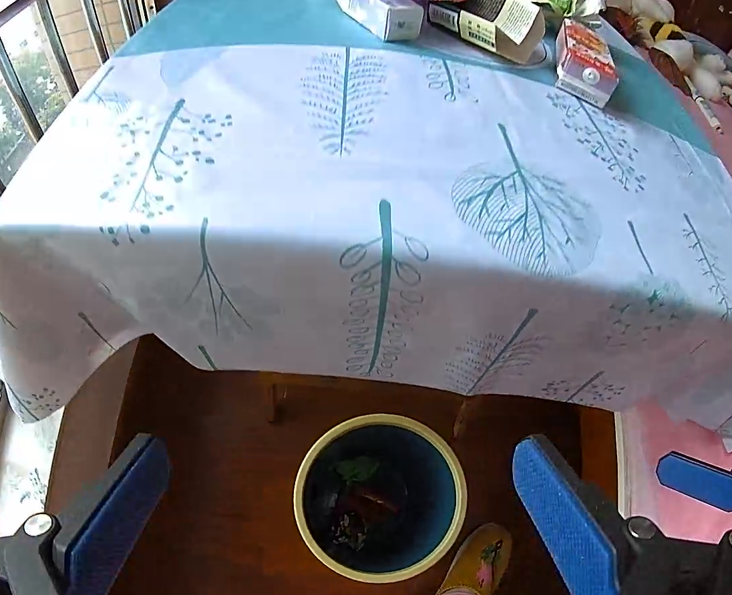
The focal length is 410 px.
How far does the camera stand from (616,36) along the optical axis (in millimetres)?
482

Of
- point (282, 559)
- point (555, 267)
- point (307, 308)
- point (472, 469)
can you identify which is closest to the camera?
point (555, 267)

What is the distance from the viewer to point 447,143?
24.2 centimetres

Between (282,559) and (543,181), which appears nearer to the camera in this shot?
(543,181)

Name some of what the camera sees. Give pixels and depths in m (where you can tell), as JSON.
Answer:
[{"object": "white tablecloth", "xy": [338, 191], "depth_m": 0.209}, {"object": "red-and-white carton", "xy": [586, 61], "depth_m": 0.279}, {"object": "white box", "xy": [382, 11], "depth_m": 0.289}, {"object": "wooden floor", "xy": [218, 572], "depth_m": 0.617}, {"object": "brown package", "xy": [499, 21]}, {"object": "cream-rimmed bin", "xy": [382, 569], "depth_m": 0.480}]

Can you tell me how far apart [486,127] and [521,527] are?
79.3 centimetres

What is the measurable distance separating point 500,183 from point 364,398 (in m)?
0.664

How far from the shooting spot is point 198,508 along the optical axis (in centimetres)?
67.4

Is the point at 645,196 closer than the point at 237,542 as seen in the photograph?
Yes

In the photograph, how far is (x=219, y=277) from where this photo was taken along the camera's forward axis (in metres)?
0.207

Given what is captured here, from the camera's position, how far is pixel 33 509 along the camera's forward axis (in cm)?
35.9

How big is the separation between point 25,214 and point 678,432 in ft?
2.268

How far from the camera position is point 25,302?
219mm

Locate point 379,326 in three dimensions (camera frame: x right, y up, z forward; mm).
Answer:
(8, -17, 246)

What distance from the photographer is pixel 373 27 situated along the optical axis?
31.1 cm

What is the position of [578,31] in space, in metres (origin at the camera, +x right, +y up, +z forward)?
(0.228, 0.281, 0.324)

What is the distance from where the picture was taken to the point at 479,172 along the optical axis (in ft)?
0.758

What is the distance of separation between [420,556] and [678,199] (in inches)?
20.96
